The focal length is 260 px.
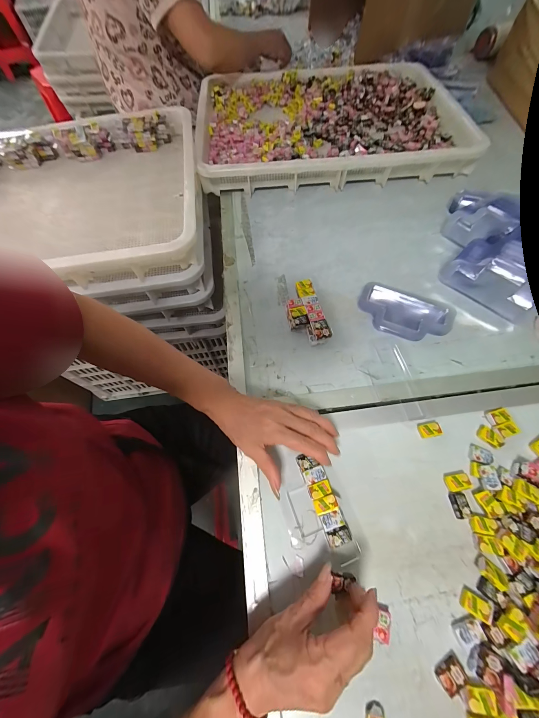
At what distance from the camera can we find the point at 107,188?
1.900 ft

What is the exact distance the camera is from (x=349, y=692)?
24.8cm

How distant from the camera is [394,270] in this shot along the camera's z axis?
1.550ft

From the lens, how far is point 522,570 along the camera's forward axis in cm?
27.5

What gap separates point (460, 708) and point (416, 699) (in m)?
0.036

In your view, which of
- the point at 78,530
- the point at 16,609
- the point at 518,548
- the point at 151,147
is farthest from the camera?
the point at 151,147

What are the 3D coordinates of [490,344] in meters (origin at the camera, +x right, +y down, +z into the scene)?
(0.346, -0.023, 0.407)

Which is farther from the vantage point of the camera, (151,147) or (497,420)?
(151,147)

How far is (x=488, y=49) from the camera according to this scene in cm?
90.9

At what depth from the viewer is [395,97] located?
698mm

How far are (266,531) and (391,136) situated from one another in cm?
86.9

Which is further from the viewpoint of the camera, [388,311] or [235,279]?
[235,279]

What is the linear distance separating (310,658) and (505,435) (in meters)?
0.332

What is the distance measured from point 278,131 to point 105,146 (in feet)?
1.383

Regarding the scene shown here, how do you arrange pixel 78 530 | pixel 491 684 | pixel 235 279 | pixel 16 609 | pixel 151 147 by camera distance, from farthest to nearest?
pixel 151 147 > pixel 235 279 > pixel 491 684 > pixel 78 530 > pixel 16 609

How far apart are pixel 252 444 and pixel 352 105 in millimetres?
902

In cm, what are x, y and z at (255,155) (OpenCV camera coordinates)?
(-3.2, -46.5, 59.6)

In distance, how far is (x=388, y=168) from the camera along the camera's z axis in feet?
1.818

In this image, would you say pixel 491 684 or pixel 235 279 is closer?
pixel 491 684

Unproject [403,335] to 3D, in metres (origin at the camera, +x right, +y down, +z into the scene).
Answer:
(0.208, -0.036, 0.405)

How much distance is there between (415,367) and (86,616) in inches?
17.61

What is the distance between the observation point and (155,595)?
0.997 feet

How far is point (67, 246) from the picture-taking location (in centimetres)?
50.0
